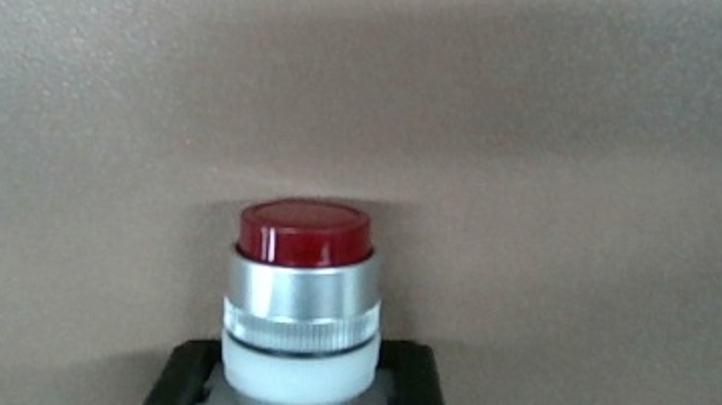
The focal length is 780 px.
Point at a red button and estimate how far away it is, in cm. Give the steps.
Pixel: (305, 234)
Endpoints: (241, 233), (370, 233)
Size in the image = 370 - 241 = 129 px
Physical size ≈ 2.2 cm
Depth = focal length × physical size / size in the image = 780 × 2.2 / 129 = 13.3 cm
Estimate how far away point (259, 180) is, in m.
0.153
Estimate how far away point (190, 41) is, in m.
0.149
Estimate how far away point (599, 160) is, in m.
0.153
